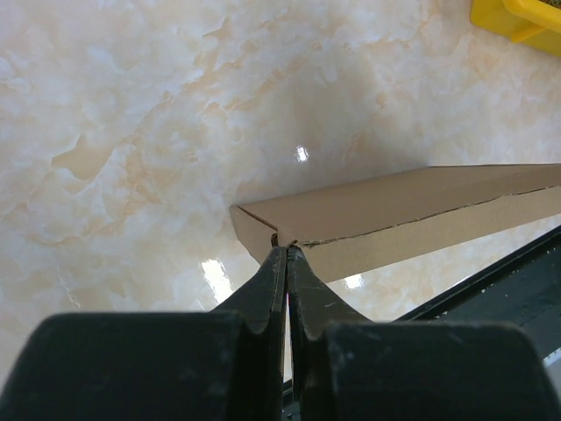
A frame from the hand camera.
Please identify which of the spot at (228,284) and the cardboard @ (394,220) is nearest the camera. Answer: cardboard @ (394,220)
Give me the range from the camera to the tray @ (518,17). (in millimetres) Just the number. Answer: 317
So how far away from us is the spot at (159,65) in this picture? (in millimetres) Just the number. Answer: 267
Compute the depth of the spot at (397,126) in camera coordinates. (in millimetres) Just the number. Answer: 331
Please report the distance between the lens and the spot at (327,84). (in millimetres) Just the number. Answer: 308
